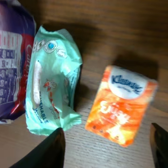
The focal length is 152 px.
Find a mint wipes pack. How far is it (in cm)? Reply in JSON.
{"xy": [52, 93], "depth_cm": 15.3}
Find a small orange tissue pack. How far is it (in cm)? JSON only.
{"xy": [121, 107], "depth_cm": 14.7}
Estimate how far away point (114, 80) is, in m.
0.15
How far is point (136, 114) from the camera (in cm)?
14.5
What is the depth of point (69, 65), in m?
0.15
